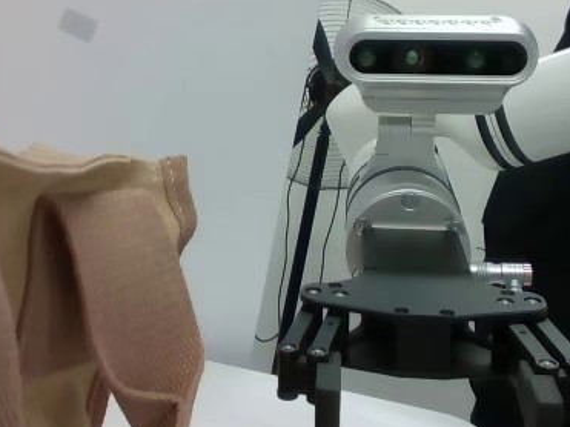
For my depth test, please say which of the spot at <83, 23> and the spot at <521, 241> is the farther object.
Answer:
The spot at <521, 241>.
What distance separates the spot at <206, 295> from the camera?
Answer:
854 millimetres.
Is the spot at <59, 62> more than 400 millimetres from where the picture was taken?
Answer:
Yes.
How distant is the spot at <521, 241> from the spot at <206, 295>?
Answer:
323 millimetres.
